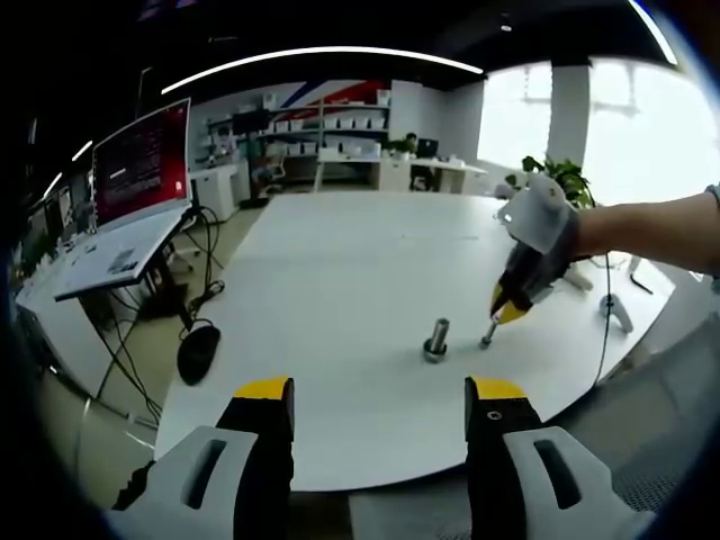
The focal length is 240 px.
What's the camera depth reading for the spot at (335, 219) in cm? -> roughly 80.2 cm
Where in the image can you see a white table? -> (338, 270)
